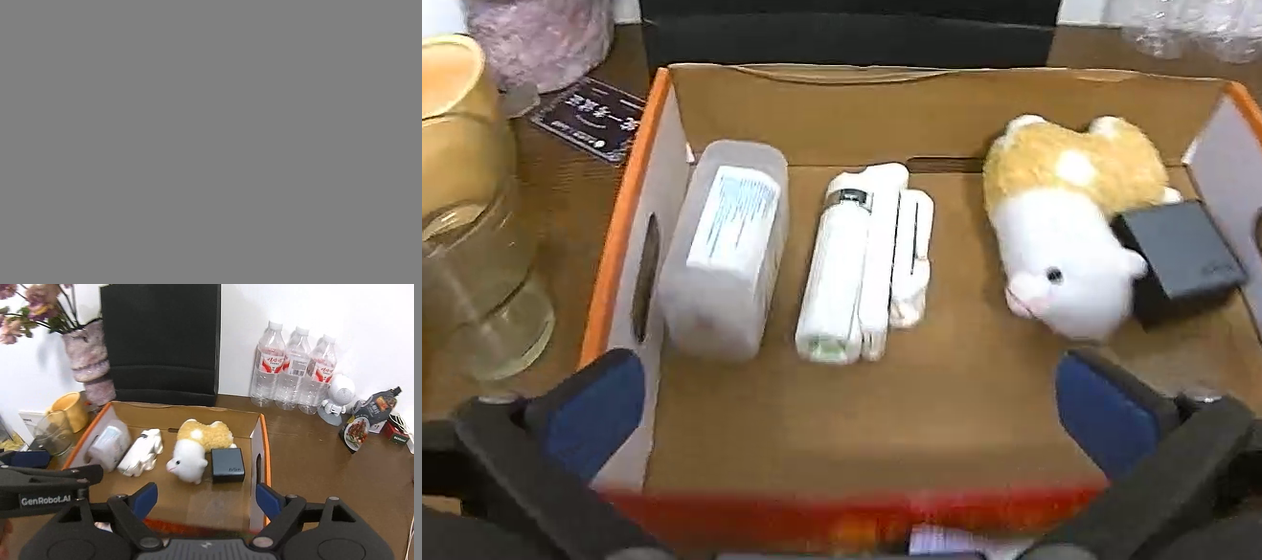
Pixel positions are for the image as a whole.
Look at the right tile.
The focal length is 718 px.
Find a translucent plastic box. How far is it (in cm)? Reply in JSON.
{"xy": [726, 251], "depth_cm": 28.3}
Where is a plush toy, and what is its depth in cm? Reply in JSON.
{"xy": [1070, 228], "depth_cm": 32.0}
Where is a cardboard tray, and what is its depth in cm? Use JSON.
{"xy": [946, 103], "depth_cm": 38.1}
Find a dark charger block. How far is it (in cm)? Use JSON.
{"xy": [1180, 261], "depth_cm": 32.8}
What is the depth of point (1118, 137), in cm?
35.6
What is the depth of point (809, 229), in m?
0.38
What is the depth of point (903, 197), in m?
0.35
